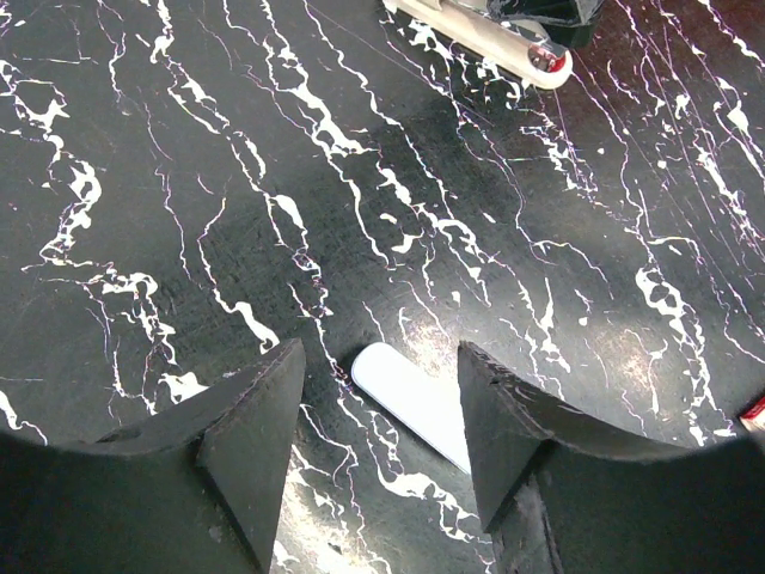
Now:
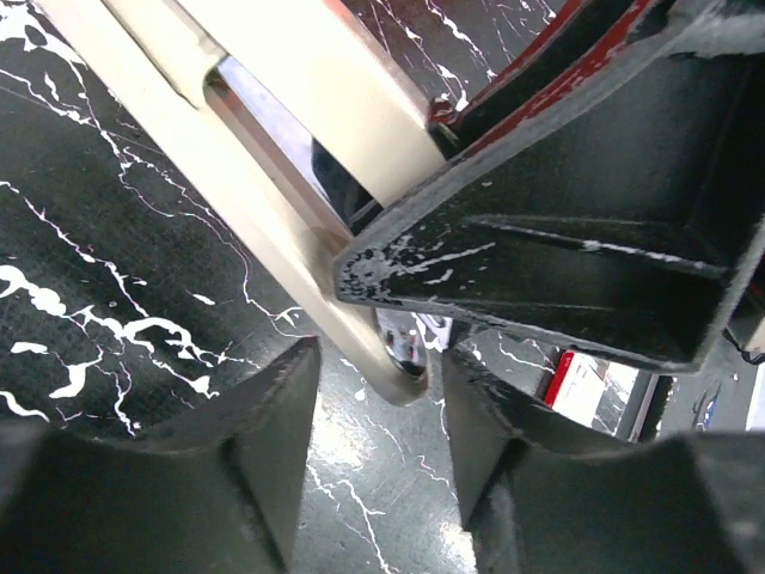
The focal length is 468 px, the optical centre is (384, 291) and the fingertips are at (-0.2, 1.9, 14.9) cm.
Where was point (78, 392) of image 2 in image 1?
[406, 251]
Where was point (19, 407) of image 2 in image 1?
[377, 248]
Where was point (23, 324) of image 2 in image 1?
[388, 203]
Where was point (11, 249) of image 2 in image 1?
[392, 161]
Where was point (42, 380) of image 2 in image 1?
[390, 238]
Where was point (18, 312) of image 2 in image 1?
[387, 196]
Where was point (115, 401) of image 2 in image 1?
[423, 263]
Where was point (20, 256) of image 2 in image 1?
[396, 165]
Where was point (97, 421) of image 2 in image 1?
[411, 272]
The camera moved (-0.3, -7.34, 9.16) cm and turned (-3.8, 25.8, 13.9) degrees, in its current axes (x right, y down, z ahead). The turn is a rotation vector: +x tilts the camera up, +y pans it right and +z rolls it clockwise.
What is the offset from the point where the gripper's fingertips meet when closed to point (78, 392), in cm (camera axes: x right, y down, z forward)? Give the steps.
In image 1: (406, 251)
Lens distortion: small
Without the rotation = (406, 251) rotated by (3.8, -25.8, -13.9) degrees = (170, 237)
Disparity in y = 237 - 392 = -155 px
Pixels from centre = 237 - 291 = -54 px
Depth = (focal length · move down - pixels from centre · move ahead) / disparity = (468 · (-7.34) - (-54) · 9.16) / (-155) = (-3435.12 - (-494.64)) / (-155) = -2940.48 / (-155) = 19.0 cm
Right of the camera ≈ -12.6 cm
Down from the camera ≈ 4.2 cm
From the fingertips = (right, down, depth) - fingertips = (-12.6, 4.2, 19.0) - (-0.2, 1.9, 14.9) = (-12.4, 2.3, 4.1) cm
Between the fingers? no
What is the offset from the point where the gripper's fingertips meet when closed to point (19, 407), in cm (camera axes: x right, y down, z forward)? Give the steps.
In image 1: (377, 248)
Lens distortion: small
Without the rotation = (377, 248) rotated by (3.8, -25.8, -13.9) degrees = (134, 240)
Disparity in y = 240 - 407 = -167 px
Pixels from centre = 240 - 291 = -51 px
Depth = (focal length · move down - pixels from centre · move ahead) / disparity = (468 · (-7.34) - (-51) · 9.16) / (-167) = (-3435.12 - (-467.16)) / (-167) = -2967.96 / (-167) = 17.8 cm
Right of the camera ≈ -14.1 cm
Down from the camera ≈ 4.5 cm
From the fingertips = (right, down, depth) - fingertips = (-14.1, 4.5, 17.8) - (-0.2, 1.9, 14.9) = (-13.9, 2.6, 2.9) cm
Between the fingers? no
